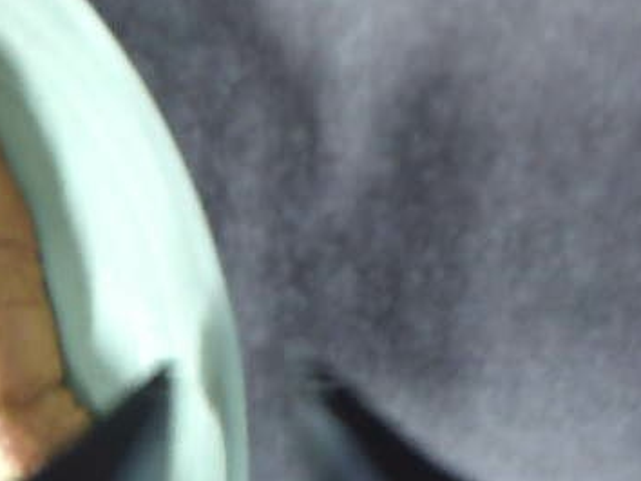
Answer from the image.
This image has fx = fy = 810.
The camera depth at the surface at column 87, row 281 is 15.1 centimetres.
From the viewpoint of this photo, the surface at column 200, row 94 is 14.2 centimetres away.
From the look of it, the surface at column 533, row 13 is 12.6 centimetres from the camera.
The real-world distance between the surface at column 4, row 378 and the surface at column 533, row 13 is approximately 10.6 centimetres.
